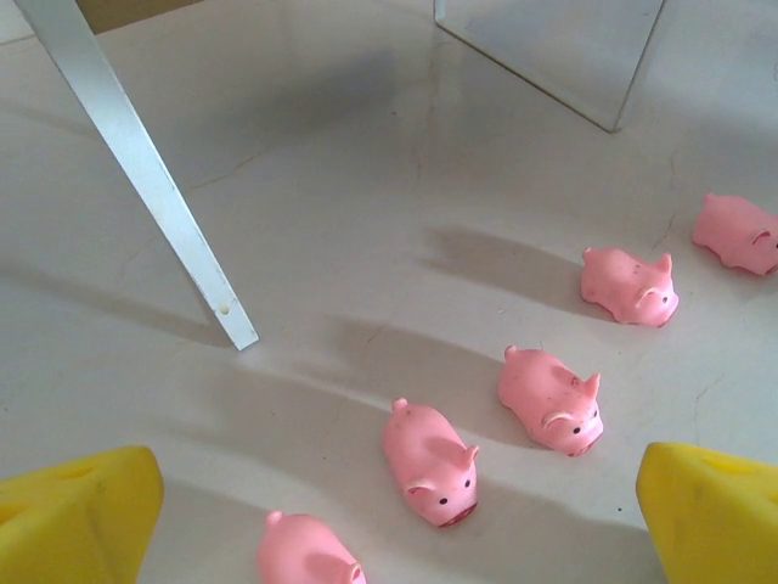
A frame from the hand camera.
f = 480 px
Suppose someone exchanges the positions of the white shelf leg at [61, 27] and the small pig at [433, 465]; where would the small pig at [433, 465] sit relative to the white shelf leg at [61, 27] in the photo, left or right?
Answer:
left
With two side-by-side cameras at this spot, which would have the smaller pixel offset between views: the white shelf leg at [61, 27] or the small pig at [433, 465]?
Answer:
the small pig
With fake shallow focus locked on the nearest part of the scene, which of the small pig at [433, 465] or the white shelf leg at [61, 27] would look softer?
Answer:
the small pig
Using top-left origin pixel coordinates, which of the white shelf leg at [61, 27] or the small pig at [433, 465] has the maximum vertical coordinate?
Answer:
the small pig
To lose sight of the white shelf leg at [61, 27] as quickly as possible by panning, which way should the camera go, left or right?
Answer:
right
